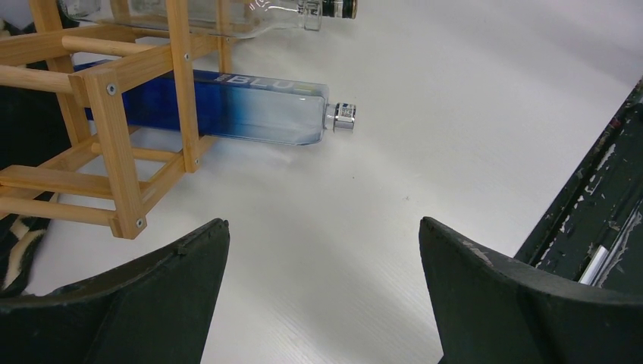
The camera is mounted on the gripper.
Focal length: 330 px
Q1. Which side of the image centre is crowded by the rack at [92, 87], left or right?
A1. left

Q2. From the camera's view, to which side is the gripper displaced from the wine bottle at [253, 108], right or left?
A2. right

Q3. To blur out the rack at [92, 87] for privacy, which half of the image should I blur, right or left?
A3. left

